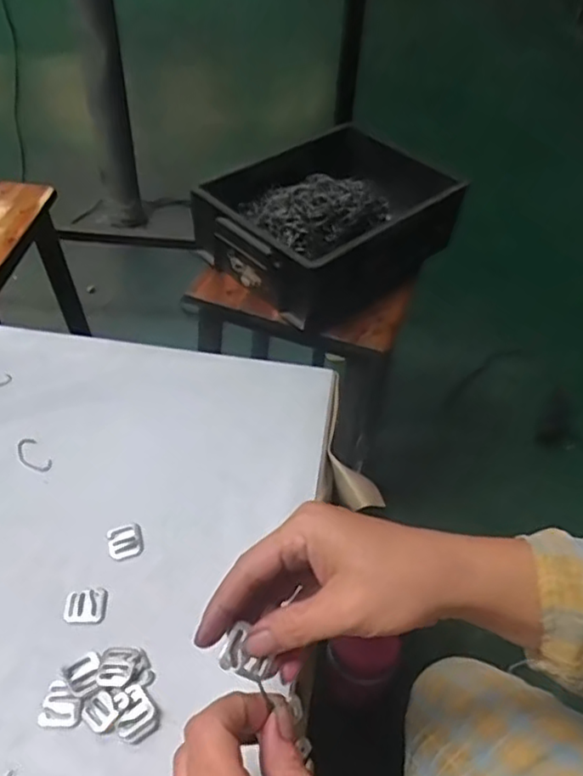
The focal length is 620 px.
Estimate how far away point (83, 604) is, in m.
0.418
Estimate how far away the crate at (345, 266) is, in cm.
90.2
